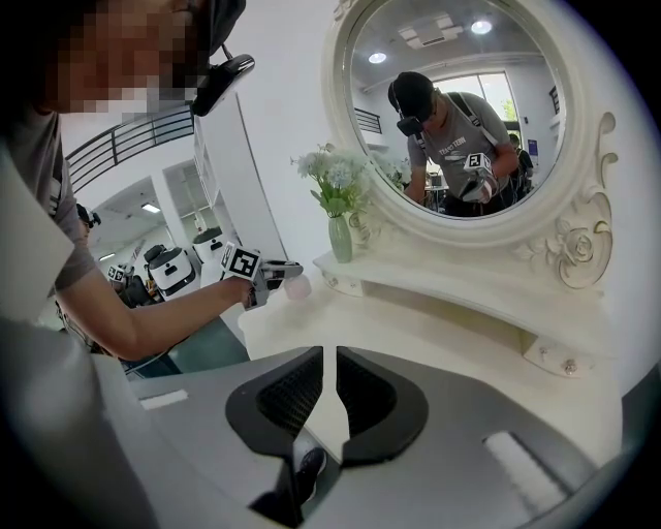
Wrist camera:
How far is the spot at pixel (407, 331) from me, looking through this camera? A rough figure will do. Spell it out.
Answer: Twenty-eight centimetres.
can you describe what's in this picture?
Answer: a person wearing a cap and grey t-shirt reaches a marker-tagged gripper over a white vanity with a mirror and a vase of pale flowers, seen from above another black gripper.
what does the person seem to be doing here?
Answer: they seem to be using a hand-held gripper to handle a small pinkish object at the edge of a white table.
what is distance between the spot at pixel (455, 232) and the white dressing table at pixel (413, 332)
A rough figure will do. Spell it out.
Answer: Twenty centimetres.
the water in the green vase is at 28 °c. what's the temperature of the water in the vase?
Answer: the water in the vase is at 28 °c.
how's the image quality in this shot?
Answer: bright, a bit soft, with fisheye distortion and dark corners
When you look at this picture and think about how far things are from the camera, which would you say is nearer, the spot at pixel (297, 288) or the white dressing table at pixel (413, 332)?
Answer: The white dressing table.
